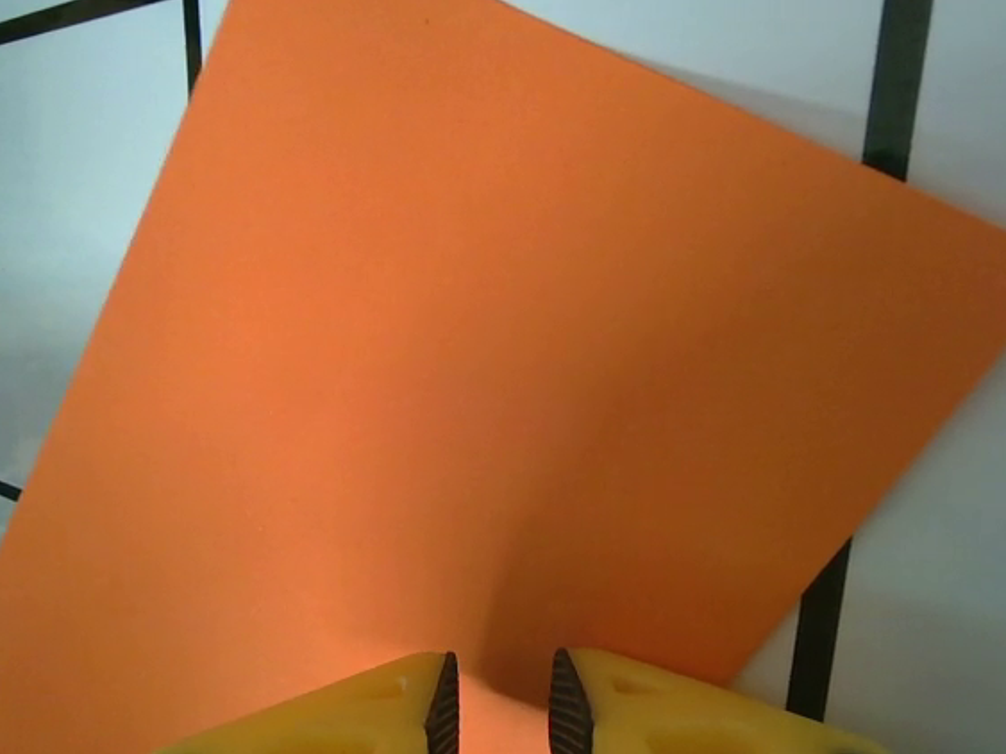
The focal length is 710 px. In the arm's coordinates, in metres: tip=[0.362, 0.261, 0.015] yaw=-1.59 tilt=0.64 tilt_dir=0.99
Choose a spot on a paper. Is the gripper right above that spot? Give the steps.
Paper: at (495, 695)
Going straight down, the gripper lands at: (523, 674)
Gap right in the picture ≈ -0.005 m
Gap up in the picture ≈ -0.005 m
Picture right, in the arm's axes = (cos(yaw), sin(yaw)) = (cos(-1.59), sin(-1.59)) = (-0.019, -1.000)
Picture up, in the arm's axes = (-sin(yaw), cos(yaw)) = (1.000, -0.019)
Move = gap right * picture right + gap up * picture up = -0.005 * (-0.019, -1.000) + (-0.005) * (1.000, -0.019) = (-0.005, 0.005) m
Goal = tip + move = (0.362, 0.261) + (-0.005, 0.005) = (0.357, 0.266) m
Length of the move = sqrt((-0.005)^2 + 0.005^2) = 0.007 m
Lined up (within 0.02 m)? 0.007 < 0.02, so yes
